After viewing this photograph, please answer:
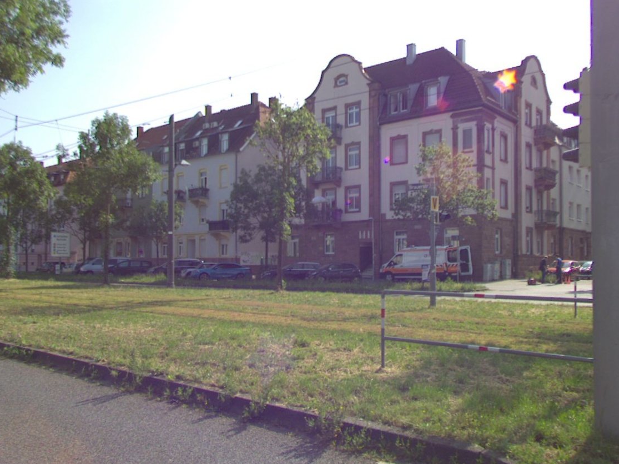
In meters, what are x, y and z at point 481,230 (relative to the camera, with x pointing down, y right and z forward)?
(-0.09, 11.73, 38.07)

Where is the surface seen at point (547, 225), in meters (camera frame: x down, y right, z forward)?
(-0.56, 19.31, 45.27)

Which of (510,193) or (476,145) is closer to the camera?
(476,145)

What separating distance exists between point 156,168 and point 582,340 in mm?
25506

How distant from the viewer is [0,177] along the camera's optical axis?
131 feet

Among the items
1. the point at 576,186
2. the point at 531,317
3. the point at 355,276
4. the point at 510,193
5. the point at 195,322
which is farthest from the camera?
the point at 576,186

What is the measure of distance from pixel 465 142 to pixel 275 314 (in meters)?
29.5

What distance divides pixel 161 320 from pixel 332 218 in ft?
112

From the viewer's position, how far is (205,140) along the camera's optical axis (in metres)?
58.0

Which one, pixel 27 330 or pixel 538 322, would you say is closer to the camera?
pixel 27 330

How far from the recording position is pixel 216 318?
12.0 metres

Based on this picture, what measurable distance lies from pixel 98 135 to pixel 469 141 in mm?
24373

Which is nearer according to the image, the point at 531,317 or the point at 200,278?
the point at 531,317

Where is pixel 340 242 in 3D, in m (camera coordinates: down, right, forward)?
(0.86, 2.47, 45.39)

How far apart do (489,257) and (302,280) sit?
14.4 meters

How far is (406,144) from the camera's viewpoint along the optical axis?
4211cm

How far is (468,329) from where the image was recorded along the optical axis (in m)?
10.2

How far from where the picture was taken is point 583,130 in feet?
20.7

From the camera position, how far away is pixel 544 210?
47.5m

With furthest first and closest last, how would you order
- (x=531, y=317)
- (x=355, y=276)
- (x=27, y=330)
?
(x=355, y=276), (x=531, y=317), (x=27, y=330)

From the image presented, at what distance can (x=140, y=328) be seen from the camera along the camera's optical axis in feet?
32.6

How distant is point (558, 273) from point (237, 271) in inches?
914

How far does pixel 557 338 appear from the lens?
29.5 ft
